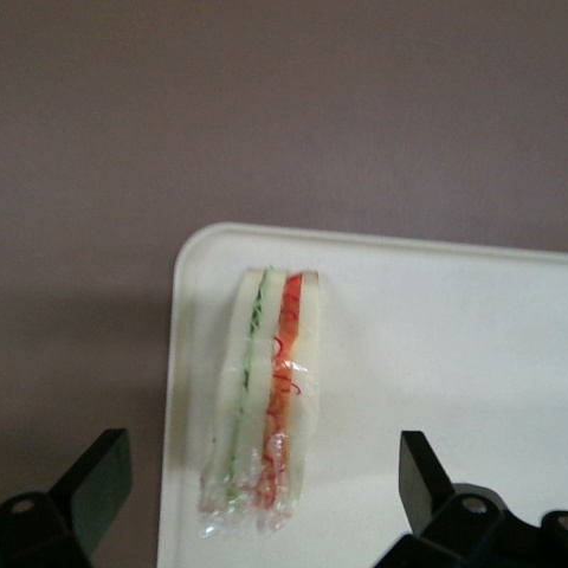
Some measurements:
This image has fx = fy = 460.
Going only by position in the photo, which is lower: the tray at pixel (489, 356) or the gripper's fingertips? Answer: The gripper's fingertips are lower in the photo.
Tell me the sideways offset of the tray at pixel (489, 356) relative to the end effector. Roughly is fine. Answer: I'd say 0.14 meters to the right.
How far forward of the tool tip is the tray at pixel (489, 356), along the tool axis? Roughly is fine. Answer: Approx. 0.15 meters.
